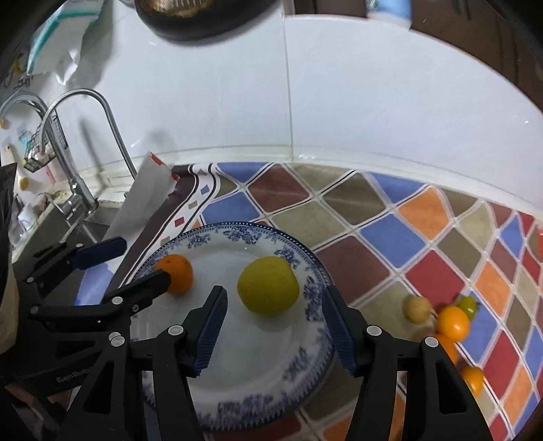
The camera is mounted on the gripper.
- Which of these two is further from the camera: the surface at (375, 230), the surface at (267, 405)?
- the surface at (375, 230)
- What distance separates the surface at (310, 96) from the camera? Round it.
- about 22 cm
- Is the distance from the camera to the surface at (219, 355) greater than the distance to the surface at (172, 212)? True or false?
- false
- As seen in the photo, which lies farther from the camera: the surface at (369, 222) or the surface at (110, 300)?
- the surface at (369, 222)
- how far is it the surface at (172, 212) to the surface at (310, 96)
Round it.
- about 26 cm
